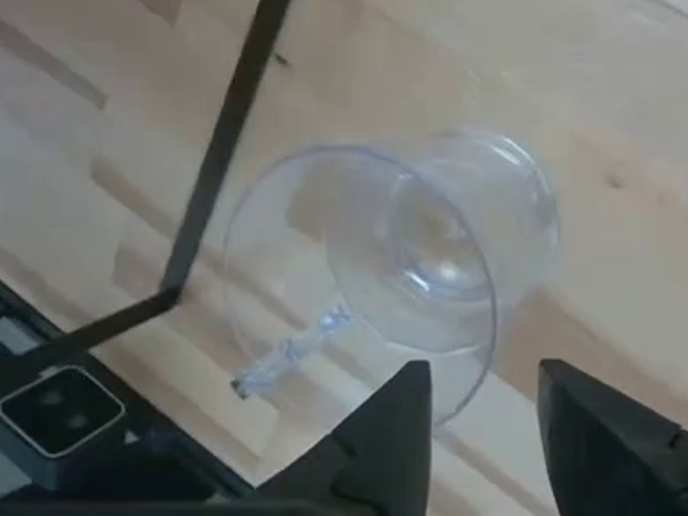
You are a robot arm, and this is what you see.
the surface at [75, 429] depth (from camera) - 29 centimeters
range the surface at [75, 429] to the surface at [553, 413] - 26 centimeters
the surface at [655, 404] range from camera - 19 centimeters
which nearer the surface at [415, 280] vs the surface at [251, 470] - The surface at [415, 280]
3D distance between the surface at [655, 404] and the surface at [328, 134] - 16 centimeters
